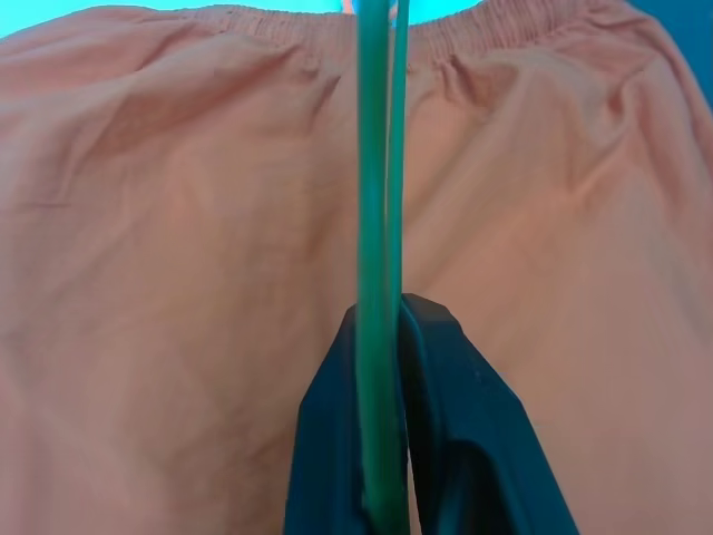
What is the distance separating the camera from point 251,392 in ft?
0.468

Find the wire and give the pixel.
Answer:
(373, 222)

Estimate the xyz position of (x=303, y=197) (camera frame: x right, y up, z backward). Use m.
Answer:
(-0.020, 0.028, -0.168)

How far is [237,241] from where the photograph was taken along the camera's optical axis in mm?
162

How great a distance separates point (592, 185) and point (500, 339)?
0.241 feet

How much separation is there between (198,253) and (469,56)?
5.56 inches

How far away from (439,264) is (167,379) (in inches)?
3.95

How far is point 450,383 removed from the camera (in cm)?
6.6

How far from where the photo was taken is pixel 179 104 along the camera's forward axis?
0.544 feet

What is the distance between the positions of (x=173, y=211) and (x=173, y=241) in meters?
0.012

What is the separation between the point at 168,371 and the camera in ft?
0.478

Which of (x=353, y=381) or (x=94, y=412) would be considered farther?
(x=94, y=412)

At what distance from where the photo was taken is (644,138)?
0.554 feet

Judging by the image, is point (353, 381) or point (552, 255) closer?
point (353, 381)

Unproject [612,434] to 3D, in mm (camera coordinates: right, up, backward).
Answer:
(77, -49, -129)

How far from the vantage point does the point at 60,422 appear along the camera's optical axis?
0.448ft

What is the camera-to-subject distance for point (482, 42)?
0.193 m

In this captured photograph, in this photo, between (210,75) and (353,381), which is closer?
(353,381)
